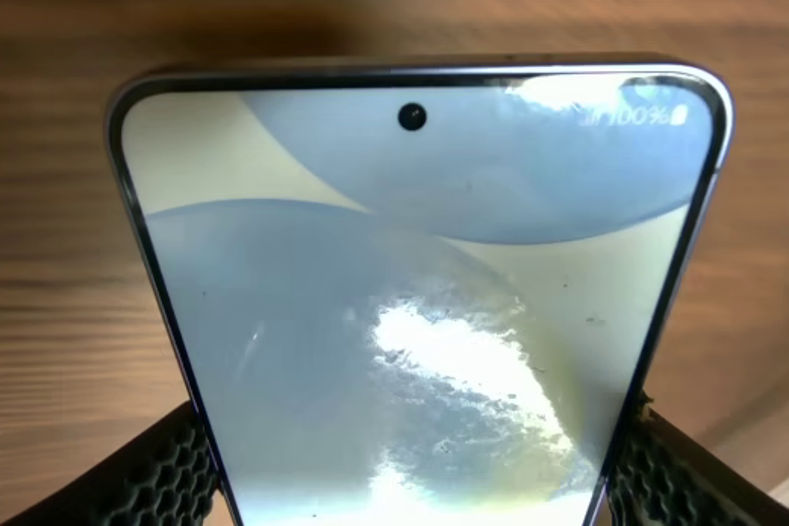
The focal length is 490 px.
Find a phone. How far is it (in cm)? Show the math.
Location: (415, 223)
Endpoints: (158, 298), (675, 289)
Size in pixels = sqrt((675 - 158)**2 + (298 - 289)**2) = 517 px
True size ~ 7.3 cm
Distance = focal length * true size / size in pixels = 490 * 7.3 / 517 = 6.9 cm
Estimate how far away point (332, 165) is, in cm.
6.0
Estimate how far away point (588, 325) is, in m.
0.071
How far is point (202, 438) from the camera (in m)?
0.090
